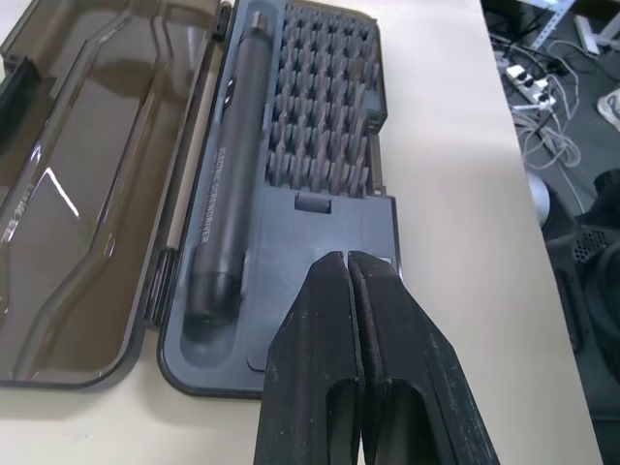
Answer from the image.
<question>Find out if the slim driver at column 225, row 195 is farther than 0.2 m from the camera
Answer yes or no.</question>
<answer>no</answer>
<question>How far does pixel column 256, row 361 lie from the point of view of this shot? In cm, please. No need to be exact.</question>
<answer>12 cm</answer>
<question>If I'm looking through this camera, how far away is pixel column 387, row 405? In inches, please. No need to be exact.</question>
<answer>2 in</answer>
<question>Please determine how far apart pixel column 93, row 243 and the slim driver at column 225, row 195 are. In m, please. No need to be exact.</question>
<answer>0.05 m</answer>
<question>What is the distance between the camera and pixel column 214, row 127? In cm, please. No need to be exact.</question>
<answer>16 cm</answer>
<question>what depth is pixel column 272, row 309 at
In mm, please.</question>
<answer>128 mm</answer>
